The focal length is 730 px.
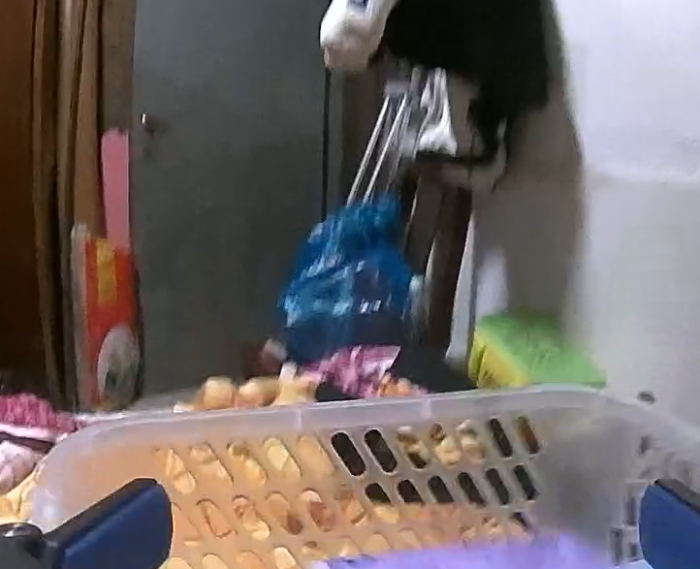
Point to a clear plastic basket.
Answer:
(463, 439)

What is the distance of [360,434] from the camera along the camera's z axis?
31.8cm

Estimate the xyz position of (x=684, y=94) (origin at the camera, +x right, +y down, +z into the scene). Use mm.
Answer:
(520, -306, 1024)

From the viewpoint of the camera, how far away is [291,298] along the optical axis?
5.329 feet

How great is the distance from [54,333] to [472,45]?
5.705 ft

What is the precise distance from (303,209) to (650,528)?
8.855ft

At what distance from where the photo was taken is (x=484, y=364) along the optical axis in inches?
51.58

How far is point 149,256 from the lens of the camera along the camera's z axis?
102.15 inches

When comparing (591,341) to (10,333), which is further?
(10,333)

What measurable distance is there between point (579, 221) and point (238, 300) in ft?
5.51

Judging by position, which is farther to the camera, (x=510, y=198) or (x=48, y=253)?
(x=48, y=253)

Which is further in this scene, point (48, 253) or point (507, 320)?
point (48, 253)

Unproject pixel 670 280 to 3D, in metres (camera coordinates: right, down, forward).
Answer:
(0.513, -0.010, 1.080)

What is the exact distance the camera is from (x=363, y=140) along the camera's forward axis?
2.59m

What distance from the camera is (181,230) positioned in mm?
2627

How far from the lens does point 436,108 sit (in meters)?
1.52

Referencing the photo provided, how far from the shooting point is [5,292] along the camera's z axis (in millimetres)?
2160

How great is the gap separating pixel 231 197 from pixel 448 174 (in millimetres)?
1318
